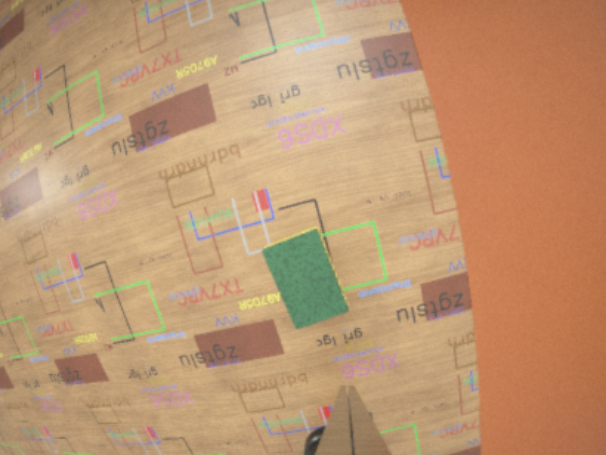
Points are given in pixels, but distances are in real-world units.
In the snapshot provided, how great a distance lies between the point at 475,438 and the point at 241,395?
0.367 m

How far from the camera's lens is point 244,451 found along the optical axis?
1.531ft

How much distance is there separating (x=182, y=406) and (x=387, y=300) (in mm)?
343

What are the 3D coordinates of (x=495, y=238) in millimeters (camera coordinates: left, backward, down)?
(-722, -1189, 31)

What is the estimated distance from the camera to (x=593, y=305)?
1.180 meters

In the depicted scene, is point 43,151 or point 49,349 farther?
point 49,349

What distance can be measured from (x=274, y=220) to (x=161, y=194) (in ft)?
0.485

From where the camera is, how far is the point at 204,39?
388mm

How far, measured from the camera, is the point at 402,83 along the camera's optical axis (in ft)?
1.236

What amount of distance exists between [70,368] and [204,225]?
0.368 metres

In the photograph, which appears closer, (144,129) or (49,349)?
(144,129)

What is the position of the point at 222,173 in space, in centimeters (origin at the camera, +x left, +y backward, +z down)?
(9.5, -40.9, -6.4)

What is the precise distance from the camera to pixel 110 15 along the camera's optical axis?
39.1 centimetres

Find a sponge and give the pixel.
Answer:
(306, 278)

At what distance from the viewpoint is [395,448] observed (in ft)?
1.460

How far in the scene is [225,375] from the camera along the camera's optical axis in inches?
17.63

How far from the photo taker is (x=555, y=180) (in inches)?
44.62
